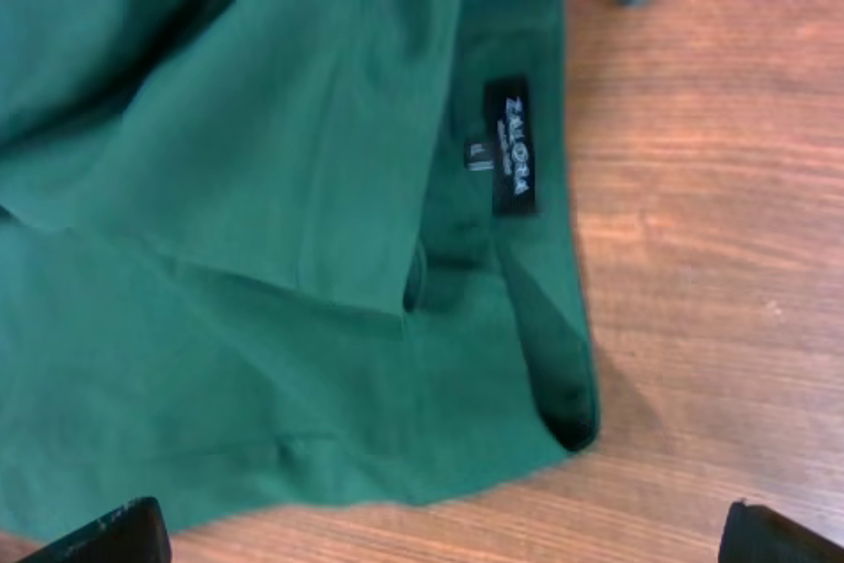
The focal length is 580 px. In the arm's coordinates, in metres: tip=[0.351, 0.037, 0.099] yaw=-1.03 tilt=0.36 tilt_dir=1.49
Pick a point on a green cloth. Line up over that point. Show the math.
Green cloth: pixel (233, 318)
Where the gripper would land: (553, 356)
Gap right in the picture ≈ -0.111 m
Gap up in the picture ≈ 0.009 m
Picture right, in the arm's axes = (cos(yaw), sin(yaw)) = (cos(-1.03), sin(-1.03)) = (0.515, -0.857)
Picture up, in the arm's axes = (-sin(yaw), cos(yaw)) = (0.857, 0.515)
Move = gap right × picture right + gap up × picture up = -0.111 × (0.515, -0.857) + 0.009 × (0.857, 0.515) = (-0.049, 0.100) m
Goal = tip + move = (0.351, 0.037) + (-0.049, 0.100) = (0.302, 0.137) m
Distance to move = √((-0.049)² + 0.100²) = 0.111 m
Lined up before the move (within 0.02 m)? 0.111 ≥ 0.02, so no
